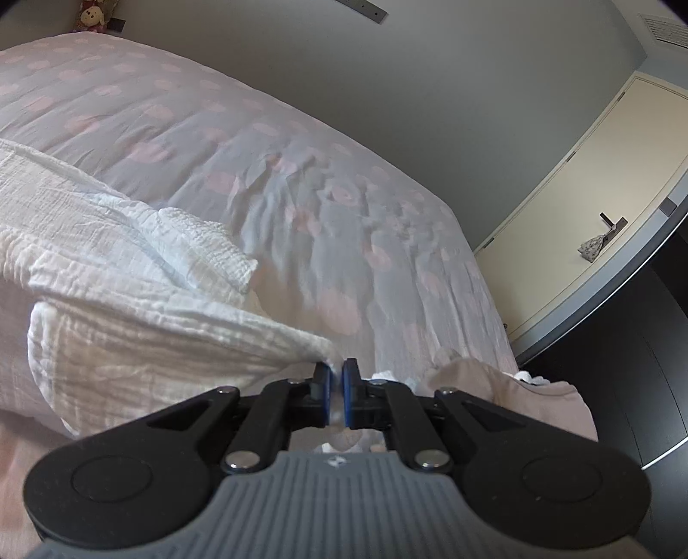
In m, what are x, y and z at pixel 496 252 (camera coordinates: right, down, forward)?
(1.100, -0.231, 2.037)

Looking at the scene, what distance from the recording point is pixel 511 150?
170.2 cm

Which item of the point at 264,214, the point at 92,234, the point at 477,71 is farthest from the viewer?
the point at 477,71

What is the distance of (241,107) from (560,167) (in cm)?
202.1

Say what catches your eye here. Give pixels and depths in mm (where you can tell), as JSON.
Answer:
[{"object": "cream door", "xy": [580, 223], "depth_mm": 1422}, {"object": "pink cloth", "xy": [517, 399]}]

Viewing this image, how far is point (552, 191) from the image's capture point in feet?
5.568

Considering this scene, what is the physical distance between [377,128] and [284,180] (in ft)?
4.416

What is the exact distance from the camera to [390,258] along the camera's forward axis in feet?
2.014

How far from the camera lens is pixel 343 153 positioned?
898mm

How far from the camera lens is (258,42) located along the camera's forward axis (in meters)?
1.346

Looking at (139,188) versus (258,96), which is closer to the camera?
(139,188)

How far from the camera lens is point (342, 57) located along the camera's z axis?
4.662 ft

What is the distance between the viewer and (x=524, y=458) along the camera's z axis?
0.161 ft

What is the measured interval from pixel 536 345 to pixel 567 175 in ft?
3.714

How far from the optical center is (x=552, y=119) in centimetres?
150.3

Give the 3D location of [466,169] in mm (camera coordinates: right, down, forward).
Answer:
(807, -735, 1825)

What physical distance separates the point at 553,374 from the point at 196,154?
5.583 feet

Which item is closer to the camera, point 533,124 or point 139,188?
point 139,188
